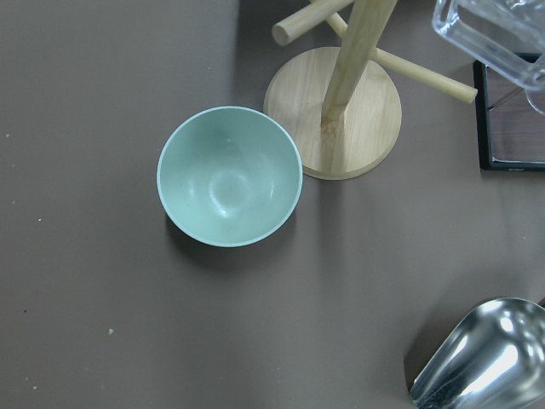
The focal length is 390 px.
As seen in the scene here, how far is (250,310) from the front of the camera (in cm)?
40.1

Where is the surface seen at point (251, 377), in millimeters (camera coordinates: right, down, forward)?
(-22, 172, 389)

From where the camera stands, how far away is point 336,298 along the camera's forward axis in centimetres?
40.4

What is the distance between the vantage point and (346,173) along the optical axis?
41.9 cm

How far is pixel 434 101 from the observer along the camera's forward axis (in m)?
0.446

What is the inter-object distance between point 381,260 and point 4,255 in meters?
0.392

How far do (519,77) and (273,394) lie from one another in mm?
337

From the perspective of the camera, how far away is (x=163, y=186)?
1.207 feet

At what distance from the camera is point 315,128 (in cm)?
42.6

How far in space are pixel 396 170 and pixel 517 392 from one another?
0.242m

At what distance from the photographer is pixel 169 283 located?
1.326ft

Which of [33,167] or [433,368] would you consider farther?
[33,167]

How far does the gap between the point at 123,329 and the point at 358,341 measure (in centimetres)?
23.7

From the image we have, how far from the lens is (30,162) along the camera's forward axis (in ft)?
1.392

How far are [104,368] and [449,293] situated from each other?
0.356 meters

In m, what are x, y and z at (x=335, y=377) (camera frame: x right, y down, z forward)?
(0.061, 0.172, 0.390)

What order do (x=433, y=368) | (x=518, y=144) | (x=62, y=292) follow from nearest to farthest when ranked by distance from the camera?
(x=433, y=368)
(x=62, y=292)
(x=518, y=144)

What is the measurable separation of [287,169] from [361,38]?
146mm

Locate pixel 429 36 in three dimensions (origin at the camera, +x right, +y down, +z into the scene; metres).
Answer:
(0.183, -0.196, 0.461)

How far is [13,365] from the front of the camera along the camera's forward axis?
15.23 inches

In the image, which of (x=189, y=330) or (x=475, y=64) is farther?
(x=475, y=64)

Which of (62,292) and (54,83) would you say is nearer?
(62,292)

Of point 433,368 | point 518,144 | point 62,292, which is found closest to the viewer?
point 433,368
